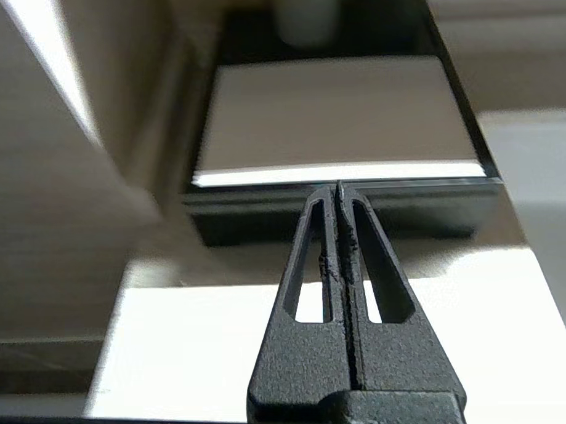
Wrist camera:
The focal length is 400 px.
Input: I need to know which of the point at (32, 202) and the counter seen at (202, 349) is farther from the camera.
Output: The point at (32, 202).
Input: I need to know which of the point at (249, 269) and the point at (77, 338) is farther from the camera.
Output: The point at (77, 338).
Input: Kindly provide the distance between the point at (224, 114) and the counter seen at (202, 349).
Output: 18.3 centimetres.
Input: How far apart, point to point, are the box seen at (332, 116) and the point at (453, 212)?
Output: 11.8 centimetres.
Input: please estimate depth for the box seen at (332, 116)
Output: 31.6 centimetres.
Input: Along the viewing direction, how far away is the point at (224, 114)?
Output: 33.0 centimetres.
